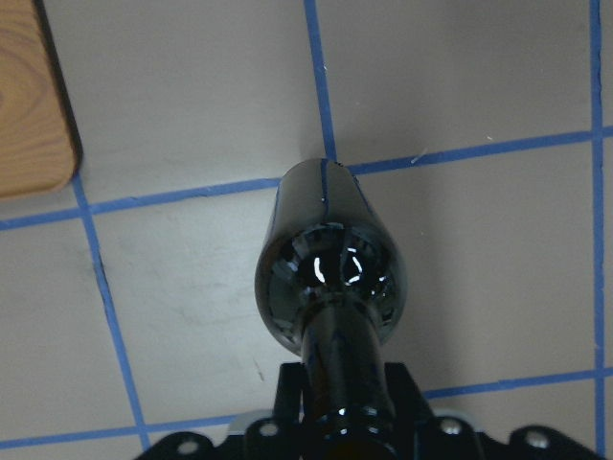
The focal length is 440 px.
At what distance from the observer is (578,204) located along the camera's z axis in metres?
0.419

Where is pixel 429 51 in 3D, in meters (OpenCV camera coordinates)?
(0.106, -0.158, 0.394)

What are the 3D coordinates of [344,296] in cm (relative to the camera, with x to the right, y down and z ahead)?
(1.4, 2.8, 18.6)

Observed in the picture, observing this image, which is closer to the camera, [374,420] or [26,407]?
[374,420]

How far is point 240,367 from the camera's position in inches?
18.16

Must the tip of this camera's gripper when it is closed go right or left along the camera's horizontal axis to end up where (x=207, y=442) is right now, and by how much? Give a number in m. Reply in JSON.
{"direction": "left", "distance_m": 0.037}

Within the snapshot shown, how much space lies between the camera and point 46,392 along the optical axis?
47.2cm

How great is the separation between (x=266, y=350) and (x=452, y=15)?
1.186 feet

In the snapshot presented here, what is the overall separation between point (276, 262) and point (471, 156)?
0.917 ft

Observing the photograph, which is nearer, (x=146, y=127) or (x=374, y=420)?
(x=374, y=420)

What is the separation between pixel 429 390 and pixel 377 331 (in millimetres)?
308

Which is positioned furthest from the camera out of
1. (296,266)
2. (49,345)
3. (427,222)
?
(49,345)

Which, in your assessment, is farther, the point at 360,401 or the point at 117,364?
the point at 117,364

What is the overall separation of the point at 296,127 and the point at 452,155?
14.7cm

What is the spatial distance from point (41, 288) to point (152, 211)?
0.144 m

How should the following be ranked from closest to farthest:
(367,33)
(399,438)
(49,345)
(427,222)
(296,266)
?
(399,438) < (296,266) < (367,33) < (427,222) < (49,345)

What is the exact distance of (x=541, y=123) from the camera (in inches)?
15.92

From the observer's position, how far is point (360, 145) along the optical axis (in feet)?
1.353

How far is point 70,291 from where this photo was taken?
448 mm

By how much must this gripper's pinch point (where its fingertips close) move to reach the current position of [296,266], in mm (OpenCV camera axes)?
(-18, -42, 35)

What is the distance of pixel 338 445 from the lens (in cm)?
11.5

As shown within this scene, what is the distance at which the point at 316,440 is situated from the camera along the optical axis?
0.121 meters

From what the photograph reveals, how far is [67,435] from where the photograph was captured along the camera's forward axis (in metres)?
0.483

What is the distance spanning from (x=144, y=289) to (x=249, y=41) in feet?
0.853

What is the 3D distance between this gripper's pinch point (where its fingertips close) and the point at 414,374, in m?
0.326

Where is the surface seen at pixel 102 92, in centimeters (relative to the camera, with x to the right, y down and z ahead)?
(-19.1, -12.6, 40.8)

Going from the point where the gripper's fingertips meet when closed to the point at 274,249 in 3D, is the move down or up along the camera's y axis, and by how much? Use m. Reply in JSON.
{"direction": "up", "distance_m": 0.049}
